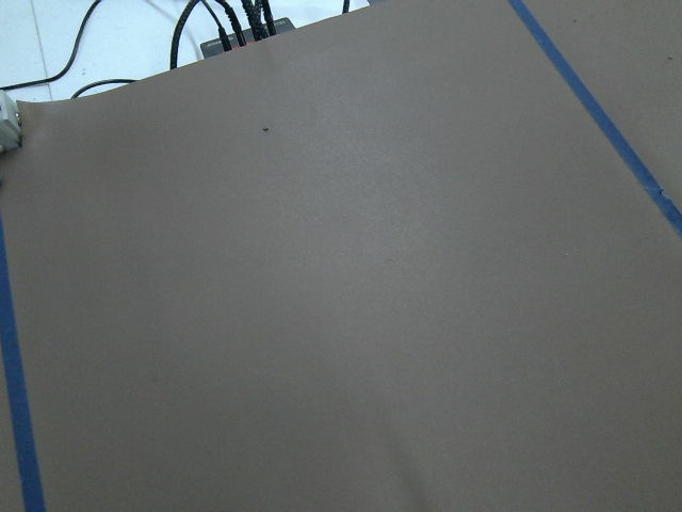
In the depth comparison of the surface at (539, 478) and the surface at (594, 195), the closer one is the surface at (539, 478).
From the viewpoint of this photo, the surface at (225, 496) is 9.9 inches away.
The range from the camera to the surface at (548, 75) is 14.0 inches.
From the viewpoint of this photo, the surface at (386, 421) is 10.4 inches away.
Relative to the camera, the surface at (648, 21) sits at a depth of 14.7 inches.
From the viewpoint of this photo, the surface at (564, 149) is 13.0 inches away.
